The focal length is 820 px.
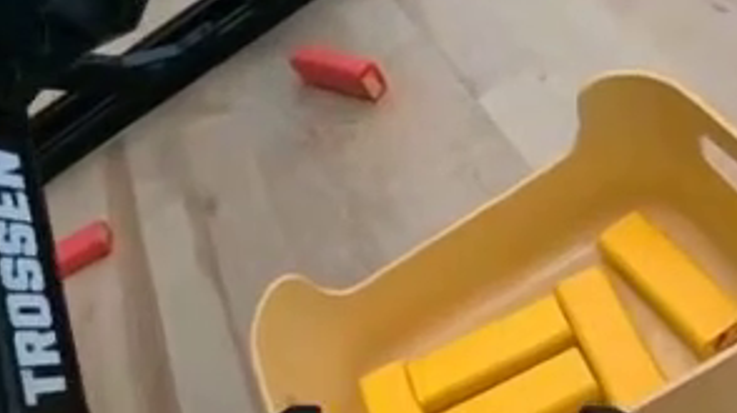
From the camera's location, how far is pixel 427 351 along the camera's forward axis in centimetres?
38.3

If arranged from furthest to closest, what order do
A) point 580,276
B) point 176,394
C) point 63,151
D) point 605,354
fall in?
point 63,151 > point 176,394 > point 580,276 > point 605,354

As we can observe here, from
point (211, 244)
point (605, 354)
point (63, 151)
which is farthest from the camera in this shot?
point (63, 151)

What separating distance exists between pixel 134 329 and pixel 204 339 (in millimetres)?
61

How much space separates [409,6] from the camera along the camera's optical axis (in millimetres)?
582

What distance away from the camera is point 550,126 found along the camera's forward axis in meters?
0.447

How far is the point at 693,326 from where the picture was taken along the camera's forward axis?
31.7 cm

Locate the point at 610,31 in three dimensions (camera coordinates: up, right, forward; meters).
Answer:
(0.099, 0.138, 0.471)

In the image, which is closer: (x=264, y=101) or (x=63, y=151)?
(x=264, y=101)

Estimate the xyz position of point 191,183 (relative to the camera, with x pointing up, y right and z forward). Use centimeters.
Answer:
(1.4, -12.3, 57.1)

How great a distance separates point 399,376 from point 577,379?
0.082 meters

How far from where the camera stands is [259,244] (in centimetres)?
49.7

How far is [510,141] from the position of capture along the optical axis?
45.3 cm

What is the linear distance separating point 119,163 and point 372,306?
333mm

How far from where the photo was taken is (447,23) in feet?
1.796

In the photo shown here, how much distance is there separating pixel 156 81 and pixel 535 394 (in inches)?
17.01

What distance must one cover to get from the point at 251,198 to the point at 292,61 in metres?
0.107

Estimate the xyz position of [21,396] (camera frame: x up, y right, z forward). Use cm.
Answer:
(-6.2, -11.3, 25.9)

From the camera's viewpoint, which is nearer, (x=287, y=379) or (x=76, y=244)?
(x=287, y=379)

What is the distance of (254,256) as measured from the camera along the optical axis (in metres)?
0.492

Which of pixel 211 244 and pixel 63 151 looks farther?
pixel 63 151

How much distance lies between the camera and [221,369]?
0.445 metres

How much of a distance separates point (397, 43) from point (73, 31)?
0.262 metres
